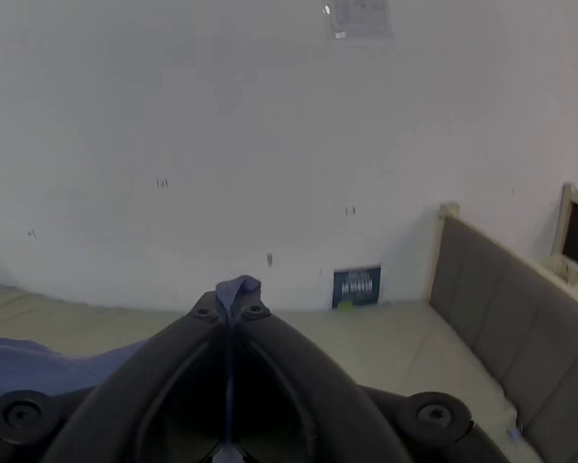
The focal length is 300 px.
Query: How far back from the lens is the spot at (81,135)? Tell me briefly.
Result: About 0.796 meters.
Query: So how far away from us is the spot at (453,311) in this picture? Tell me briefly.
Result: Roughly 0.839 meters.
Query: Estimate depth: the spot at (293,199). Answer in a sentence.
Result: The depth is 0.945 meters.
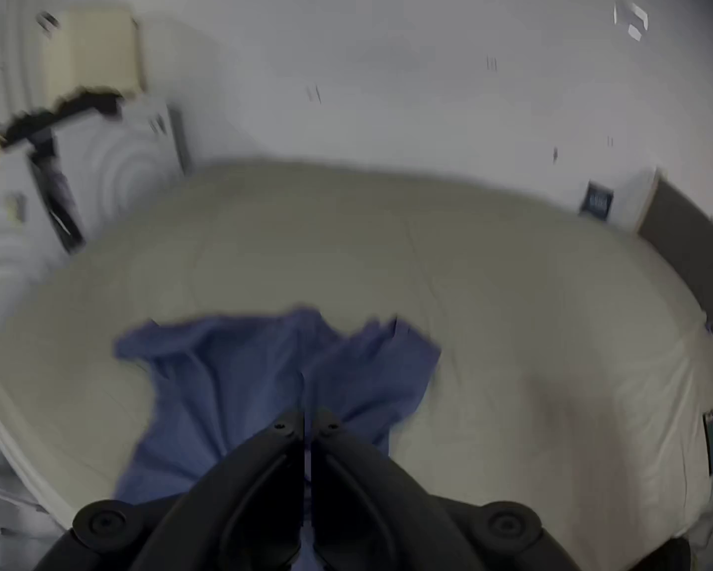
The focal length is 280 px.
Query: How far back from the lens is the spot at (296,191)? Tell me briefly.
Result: About 0.660 meters.
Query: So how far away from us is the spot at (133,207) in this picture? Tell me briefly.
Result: Roughly 0.589 meters.
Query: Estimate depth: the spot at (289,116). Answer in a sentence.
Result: The depth is 0.965 meters.
